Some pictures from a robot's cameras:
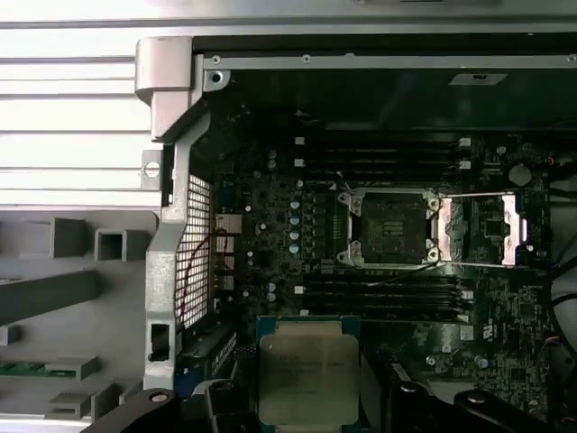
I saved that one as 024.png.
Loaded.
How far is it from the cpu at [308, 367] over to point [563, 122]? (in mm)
~306 mm
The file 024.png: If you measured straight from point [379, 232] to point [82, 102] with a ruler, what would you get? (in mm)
~337 mm
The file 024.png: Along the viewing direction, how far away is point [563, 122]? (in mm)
~299 mm
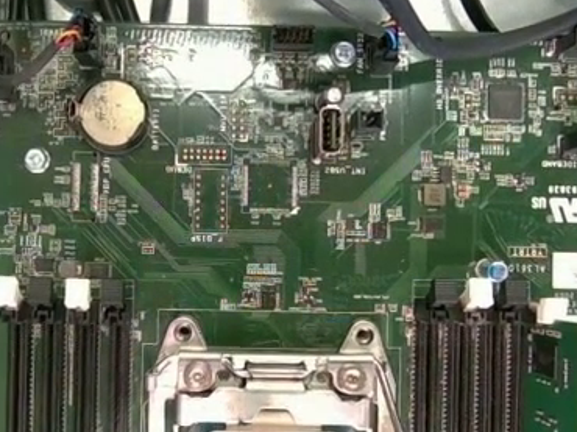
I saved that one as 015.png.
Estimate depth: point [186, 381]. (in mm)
~180 mm
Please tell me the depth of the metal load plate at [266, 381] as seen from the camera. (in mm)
~183 mm
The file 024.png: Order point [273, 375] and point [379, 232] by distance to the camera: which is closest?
point [273, 375]
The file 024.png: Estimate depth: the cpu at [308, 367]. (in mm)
~150 mm
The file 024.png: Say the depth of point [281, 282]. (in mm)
~335 mm
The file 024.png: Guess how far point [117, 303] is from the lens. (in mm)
~361 mm
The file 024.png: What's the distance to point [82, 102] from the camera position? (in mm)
~379 mm
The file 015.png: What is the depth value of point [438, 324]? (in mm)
~191 mm
